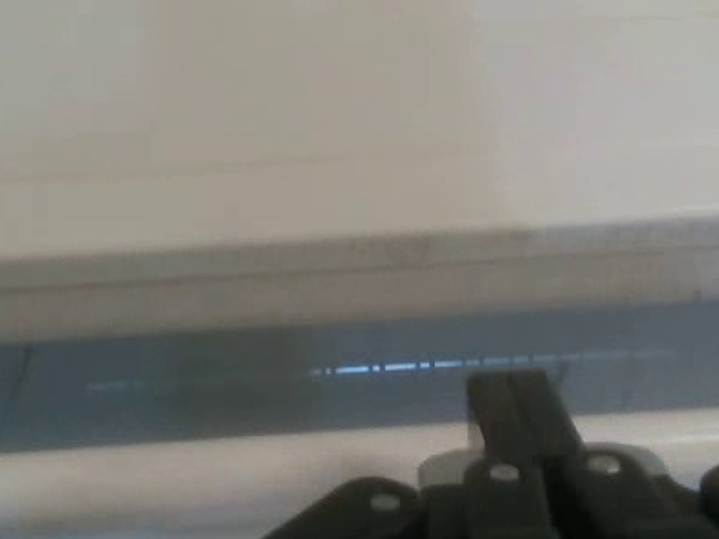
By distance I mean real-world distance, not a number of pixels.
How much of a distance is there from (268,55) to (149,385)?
0.313 metres

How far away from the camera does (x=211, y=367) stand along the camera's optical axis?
21.34 inches

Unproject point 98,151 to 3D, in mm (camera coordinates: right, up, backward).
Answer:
(-59, 27, -246)

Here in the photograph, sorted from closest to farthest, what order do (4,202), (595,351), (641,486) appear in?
1. (641,486)
2. (4,202)
3. (595,351)

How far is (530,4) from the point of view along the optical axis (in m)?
0.267

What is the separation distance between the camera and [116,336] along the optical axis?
0.892ft

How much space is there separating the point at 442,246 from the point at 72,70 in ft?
0.310

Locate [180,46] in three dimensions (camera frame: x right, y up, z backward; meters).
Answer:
(-0.042, 0.052, -0.258)

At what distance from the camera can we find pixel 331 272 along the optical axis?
0.254m

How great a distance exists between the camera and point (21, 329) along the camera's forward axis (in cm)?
26.3

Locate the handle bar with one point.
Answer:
[2,494]

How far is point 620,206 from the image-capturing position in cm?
24.9

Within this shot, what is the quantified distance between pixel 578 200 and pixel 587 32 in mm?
44

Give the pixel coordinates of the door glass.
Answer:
[184, 369]

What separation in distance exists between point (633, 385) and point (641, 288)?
0.976 feet

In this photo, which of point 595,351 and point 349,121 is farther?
point 595,351

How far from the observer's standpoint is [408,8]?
0.265 m

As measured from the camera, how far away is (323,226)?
244 mm

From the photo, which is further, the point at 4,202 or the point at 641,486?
the point at 4,202
